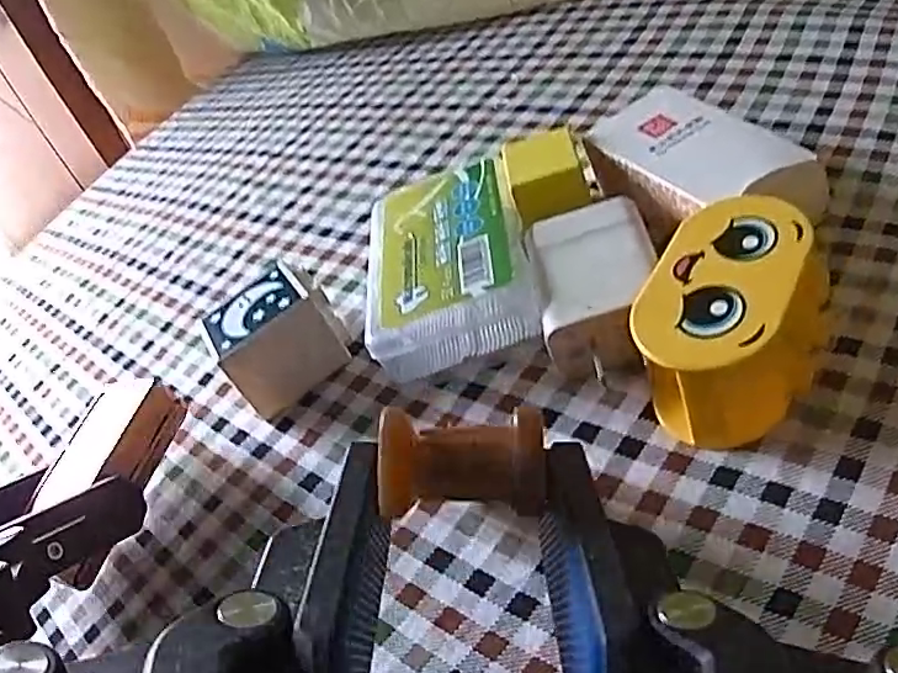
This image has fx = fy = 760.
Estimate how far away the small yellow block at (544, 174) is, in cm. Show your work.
True span ~ 2.7 cm
Endpoints: (509, 187), (587, 159)
Apparent span = sqrt((587 - 509)**2 + (187 - 159)**2) = 83 px
Depth = focal length * true span / apparent span = 760 * 2.7 / 83 = 24.7 cm
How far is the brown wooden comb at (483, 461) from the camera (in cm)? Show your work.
True span ~ 2.7 cm
Endpoints: (377, 465), (544, 459)
Apparent span = sqrt((544 - 377)**2 + (465 - 459)**2) = 167 px
Depth = focal length * true span / apparent span = 760 * 2.7 / 167 = 12.3 cm
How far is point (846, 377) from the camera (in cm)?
17.5
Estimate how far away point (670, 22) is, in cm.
34.9
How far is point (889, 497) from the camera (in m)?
0.146
